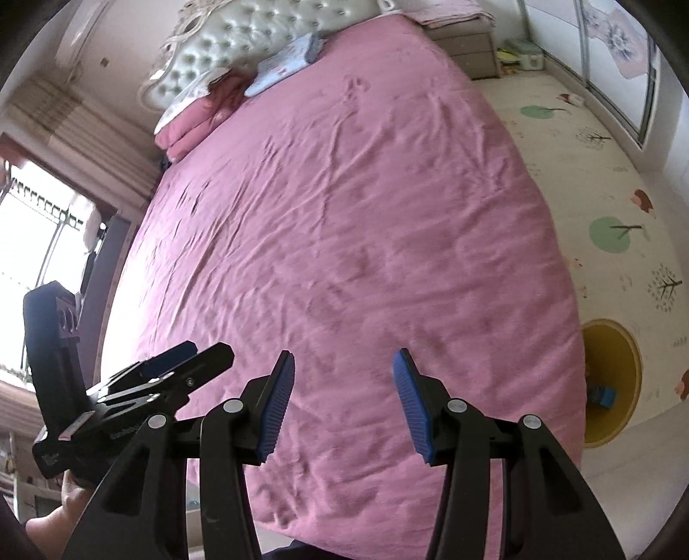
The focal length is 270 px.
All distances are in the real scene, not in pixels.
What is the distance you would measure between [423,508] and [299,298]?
14.20 inches

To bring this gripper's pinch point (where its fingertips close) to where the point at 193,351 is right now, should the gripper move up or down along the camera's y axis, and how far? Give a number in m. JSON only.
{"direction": "down", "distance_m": 0.022}

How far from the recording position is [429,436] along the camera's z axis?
0.072m

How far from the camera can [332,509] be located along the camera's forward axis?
0.887 feet

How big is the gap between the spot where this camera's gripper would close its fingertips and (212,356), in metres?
0.086

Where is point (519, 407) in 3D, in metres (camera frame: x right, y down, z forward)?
(0.198, 0.133, 0.227)

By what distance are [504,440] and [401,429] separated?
249 millimetres

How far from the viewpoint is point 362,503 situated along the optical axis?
0.259m

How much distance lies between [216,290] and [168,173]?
1.574 metres

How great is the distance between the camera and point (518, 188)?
12.61 inches

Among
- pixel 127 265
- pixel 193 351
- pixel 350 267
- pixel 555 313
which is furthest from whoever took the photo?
pixel 127 265

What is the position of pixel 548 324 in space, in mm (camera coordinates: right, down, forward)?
(248, 43, 247)

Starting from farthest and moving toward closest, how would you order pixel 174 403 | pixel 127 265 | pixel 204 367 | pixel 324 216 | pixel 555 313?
pixel 127 265 > pixel 324 216 > pixel 555 313 > pixel 204 367 > pixel 174 403

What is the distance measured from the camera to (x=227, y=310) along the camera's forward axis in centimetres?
52.0

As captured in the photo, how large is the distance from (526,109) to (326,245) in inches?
53.47

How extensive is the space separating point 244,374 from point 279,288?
17.0cm

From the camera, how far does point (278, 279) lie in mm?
476

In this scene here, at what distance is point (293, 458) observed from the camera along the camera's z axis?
33.3cm

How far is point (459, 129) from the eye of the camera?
1.316ft

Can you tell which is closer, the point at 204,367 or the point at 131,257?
the point at 204,367

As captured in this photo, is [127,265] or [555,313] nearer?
[555,313]

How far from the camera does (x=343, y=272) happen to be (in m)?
0.410

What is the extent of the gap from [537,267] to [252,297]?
1.592 ft

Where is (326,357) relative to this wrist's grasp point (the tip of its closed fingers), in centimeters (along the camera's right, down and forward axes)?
(-2.5, 6.1, 24.1)

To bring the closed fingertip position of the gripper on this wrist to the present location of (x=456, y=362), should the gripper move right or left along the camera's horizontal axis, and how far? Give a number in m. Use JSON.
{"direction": "right", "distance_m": 0.134}

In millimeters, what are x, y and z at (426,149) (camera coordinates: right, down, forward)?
(153, -256, 418)
